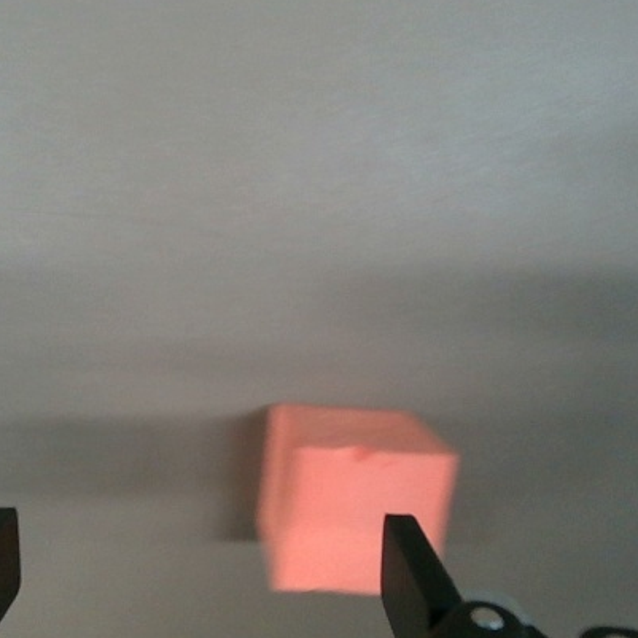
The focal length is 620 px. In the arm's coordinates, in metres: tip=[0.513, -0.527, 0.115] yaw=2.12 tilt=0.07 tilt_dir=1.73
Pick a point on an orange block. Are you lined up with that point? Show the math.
Orange block: pixel (342, 468)
Where the gripper would land: (200, 421)
Error right in the picture ≈ 0.052 m
Error up in the picture ≈ -0.001 m
Picture right, in the arm's axes = (cos(yaw), sin(yaw)) = (cos(2.12), sin(2.12)) = (-0.522, 0.853)
Picture up, in the arm's axes = (-sin(yaw), cos(yaw)) = (-0.853, -0.522)
Move = error right * picture right + error up * picture up = 0.052 * (-0.522, 0.853) + (-0.001) * (-0.853, -0.522) = (-0.026, 0.045) m
Goal = tip + move = (0.513, -0.527) + (-0.026, 0.045) = (0.487, -0.482) m
Distance to move = sqrt((-0.026)^2 + 0.045^2) = 0.052 m
Lined up (within 0.02 m)? 0.052 >= 0.02, so no
